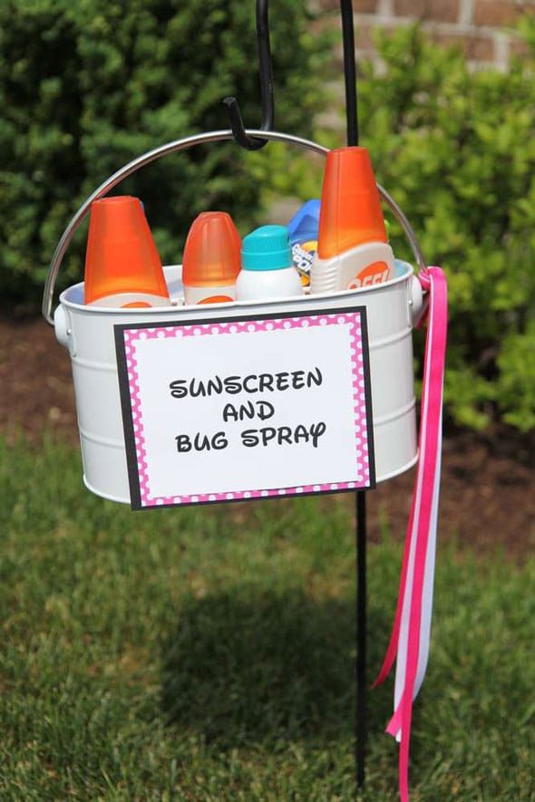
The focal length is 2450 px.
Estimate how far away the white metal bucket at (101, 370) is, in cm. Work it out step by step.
Opposite edges: (56, 338), (421, 310)
Real size ≈ 25.7 cm
Apparent size = √((421 − 56)² + (338 − 310)²) = 366 px
Depth = focal length × real size / apparent size = 2450 × 25.7 / 366 = 172.0 cm
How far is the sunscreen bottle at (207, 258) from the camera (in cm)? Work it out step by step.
Opposite edges: (210, 211), (210, 303)
Real size ≈ 6.5 cm
Apparent size = 303 − 211 = 92 px
Depth = focal length × real size / apparent size = 2450 × 6.5 / 92 = 173.1 cm
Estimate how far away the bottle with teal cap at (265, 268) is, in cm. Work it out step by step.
Opposite edges: (269, 225), (269, 300)
Real size ≈ 5.3 cm
Apparent size = 300 − 225 = 75 px
Depth = focal length × real size / apparent size = 2450 × 5.3 / 75 = 173.1 cm
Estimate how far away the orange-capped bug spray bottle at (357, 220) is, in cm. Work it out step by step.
Opposite edges: (354, 146), (353, 289)
Real size ≈ 10.0 cm
Apparent size = √((354 − 353)² + (289 − 146)²) = 143 px
Depth = focal length × real size / apparent size = 2450 × 10.0 / 143 = 171.3 cm
